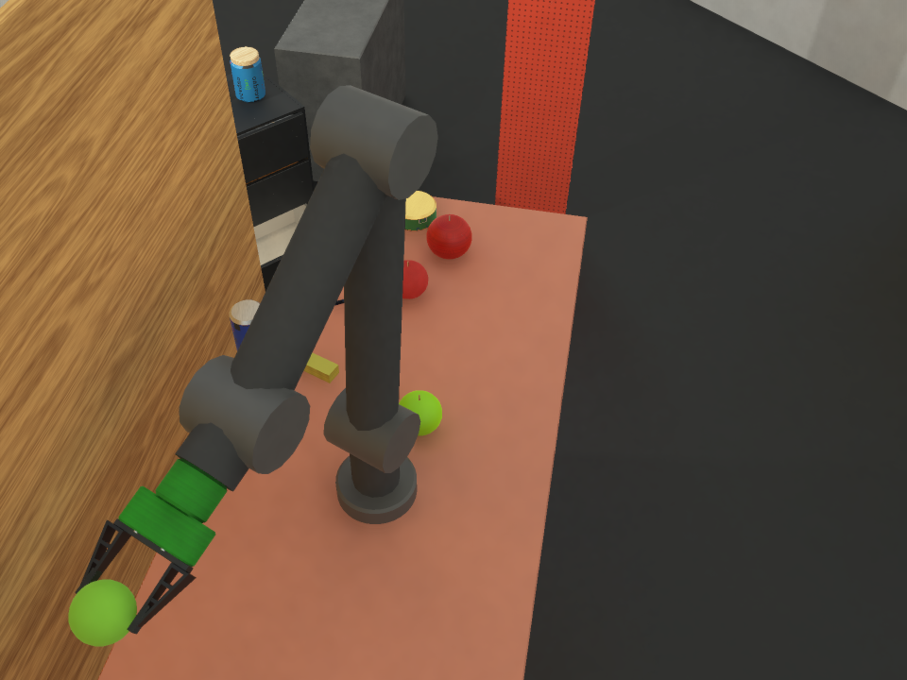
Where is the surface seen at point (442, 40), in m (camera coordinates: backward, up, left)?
(-4.007, 1.305, 0.047)

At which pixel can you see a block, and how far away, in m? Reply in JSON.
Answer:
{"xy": [321, 368], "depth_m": 1.462}

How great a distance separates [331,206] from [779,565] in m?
1.82

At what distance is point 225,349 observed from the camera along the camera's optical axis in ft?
6.24

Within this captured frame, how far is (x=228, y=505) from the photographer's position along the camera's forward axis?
1.31 meters

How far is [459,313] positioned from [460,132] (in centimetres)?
209.6

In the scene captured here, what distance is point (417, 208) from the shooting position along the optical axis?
5.627ft

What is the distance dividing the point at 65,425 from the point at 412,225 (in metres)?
0.70

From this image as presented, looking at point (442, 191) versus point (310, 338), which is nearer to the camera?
point (310, 338)

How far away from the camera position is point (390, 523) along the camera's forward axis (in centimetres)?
129.5

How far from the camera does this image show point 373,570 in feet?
4.08

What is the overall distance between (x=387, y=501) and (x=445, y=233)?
53.8 centimetres

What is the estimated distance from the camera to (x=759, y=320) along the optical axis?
2.88 meters

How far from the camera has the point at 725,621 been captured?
219.2 cm

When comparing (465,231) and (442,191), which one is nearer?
(465,231)

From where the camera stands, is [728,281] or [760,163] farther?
[760,163]

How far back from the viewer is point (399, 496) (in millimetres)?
1285

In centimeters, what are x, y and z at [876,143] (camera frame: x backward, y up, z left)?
(-354.3, 75.8, -162.7)
